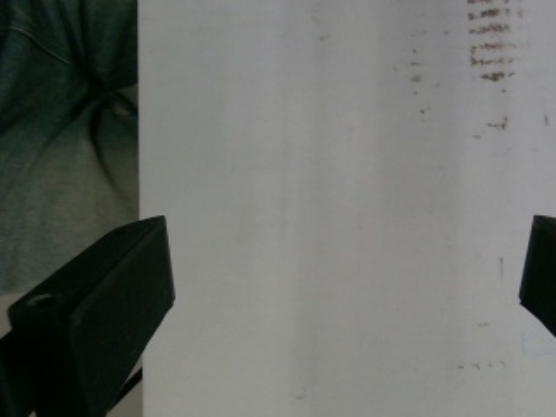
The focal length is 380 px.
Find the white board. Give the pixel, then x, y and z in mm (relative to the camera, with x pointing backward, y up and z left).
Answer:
(336, 216), at (-247, -5, -39)

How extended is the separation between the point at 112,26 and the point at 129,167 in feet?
0.52

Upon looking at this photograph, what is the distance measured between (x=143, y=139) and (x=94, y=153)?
0.15 metres

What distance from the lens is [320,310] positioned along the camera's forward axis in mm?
245

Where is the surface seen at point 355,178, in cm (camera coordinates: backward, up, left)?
(-24.8, 2.0, -5.2)

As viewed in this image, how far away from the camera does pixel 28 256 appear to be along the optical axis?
1.134ft

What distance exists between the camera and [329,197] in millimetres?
248

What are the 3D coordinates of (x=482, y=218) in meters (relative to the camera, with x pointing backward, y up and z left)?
(-0.243, -0.006, -0.138)

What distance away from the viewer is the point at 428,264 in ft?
0.80

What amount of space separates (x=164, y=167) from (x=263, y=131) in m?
0.07

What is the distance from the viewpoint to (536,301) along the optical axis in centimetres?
8.9

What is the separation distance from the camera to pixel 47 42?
0.38 meters

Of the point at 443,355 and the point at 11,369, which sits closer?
the point at 11,369

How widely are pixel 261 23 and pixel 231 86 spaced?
47 millimetres

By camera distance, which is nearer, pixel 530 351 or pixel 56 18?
pixel 530 351

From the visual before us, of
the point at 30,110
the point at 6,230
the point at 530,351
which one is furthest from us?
the point at 30,110

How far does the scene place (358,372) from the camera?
241 millimetres

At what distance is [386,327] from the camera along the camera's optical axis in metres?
0.24
